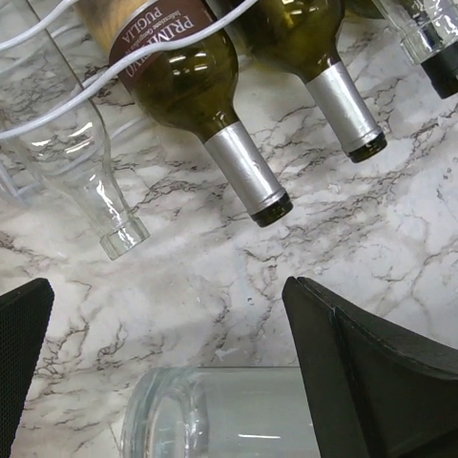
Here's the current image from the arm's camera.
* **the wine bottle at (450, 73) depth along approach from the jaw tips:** 8.1in
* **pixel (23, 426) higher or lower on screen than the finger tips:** lower
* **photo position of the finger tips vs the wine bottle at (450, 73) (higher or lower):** lower
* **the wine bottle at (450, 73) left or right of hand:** right
